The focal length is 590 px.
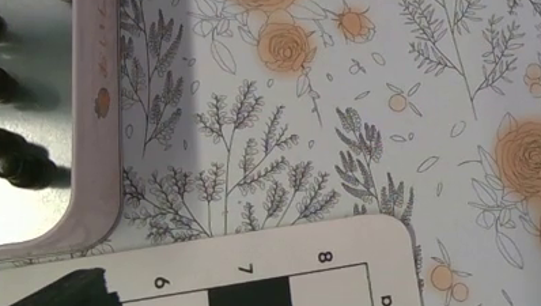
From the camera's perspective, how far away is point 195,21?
30.7 cm

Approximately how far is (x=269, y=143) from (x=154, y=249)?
2.80 inches

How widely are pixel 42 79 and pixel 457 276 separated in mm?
221

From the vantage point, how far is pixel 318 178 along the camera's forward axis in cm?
29.0

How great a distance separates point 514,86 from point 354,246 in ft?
0.391

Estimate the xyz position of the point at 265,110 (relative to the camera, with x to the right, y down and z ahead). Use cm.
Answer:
(-0.1, -2.1, 29.7)

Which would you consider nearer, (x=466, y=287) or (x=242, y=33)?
(x=466, y=287)

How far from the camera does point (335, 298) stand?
0.917ft

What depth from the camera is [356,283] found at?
28.0cm

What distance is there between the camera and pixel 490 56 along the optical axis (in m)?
0.295

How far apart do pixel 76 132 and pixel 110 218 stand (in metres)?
0.057

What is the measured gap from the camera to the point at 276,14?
306 mm

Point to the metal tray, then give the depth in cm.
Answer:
[99, 31], 27.7 cm

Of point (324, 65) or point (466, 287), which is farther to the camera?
point (324, 65)

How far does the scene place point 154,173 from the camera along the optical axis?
0.968ft

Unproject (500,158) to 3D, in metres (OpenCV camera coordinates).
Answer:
(0.118, 0.004, 0.286)

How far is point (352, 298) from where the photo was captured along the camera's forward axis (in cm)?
27.9
